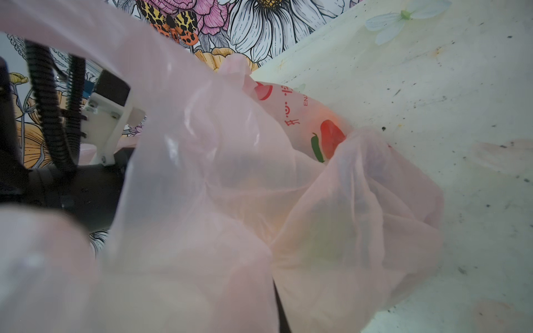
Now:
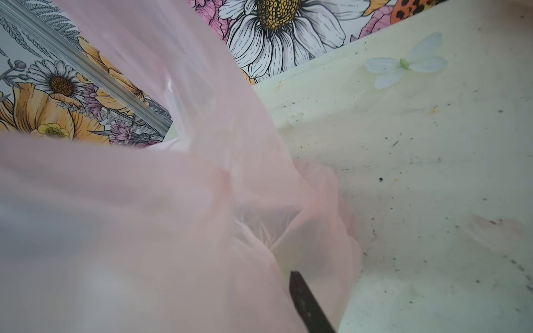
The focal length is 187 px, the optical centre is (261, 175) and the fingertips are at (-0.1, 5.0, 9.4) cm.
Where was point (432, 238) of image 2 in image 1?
[438, 173]
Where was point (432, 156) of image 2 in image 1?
[436, 96]
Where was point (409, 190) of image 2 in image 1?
[413, 133]
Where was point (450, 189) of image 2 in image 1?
[457, 123]
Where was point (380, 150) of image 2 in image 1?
[382, 101]
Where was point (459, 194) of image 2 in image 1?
[466, 126]
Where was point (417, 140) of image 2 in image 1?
[420, 84]
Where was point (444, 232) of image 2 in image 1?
[451, 166]
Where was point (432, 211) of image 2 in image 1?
[438, 148]
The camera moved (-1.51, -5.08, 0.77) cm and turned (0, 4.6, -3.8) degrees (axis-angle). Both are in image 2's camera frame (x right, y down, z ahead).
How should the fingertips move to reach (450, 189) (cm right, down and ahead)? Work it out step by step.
Same point in image 1: (457, 123)
Lens distortion: small, but non-square pixels can throw off triangulation
Depth by eye: about 19.8 cm
Right of the camera = (x - centre x) * depth / focal length = (450 - 261) * 19.8 / 187 = 20.0 cm
Down from the camera = (y - centre y) * depth / focal length = (189 - 175) * 19.8 / 187 = 1.5 cm
From the fingertips = (right, down, depth) - fingertips = (20.0, 1.5, 19.8) - (-0.1, 5.0, 9.4) = (20.1, -3.5, 10.4) cm
Between the fingers? no
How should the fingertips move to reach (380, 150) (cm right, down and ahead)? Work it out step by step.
Same point in image 1: (382, 101)
Lens distortion: small, but non-square pixels can throw off triangulation
Depth by eye: about 25.8 cm
Right of the camera: about 16.5 cm
Down from the camera: about -3.3 cm
From the fingertips = (right, down, depth) - fingertips = (16.5, -3.3, 25.8) - (-0.1, 5.0, 9.4) = (16.6, -8.3, 16.4) cm
Between the fingers? no
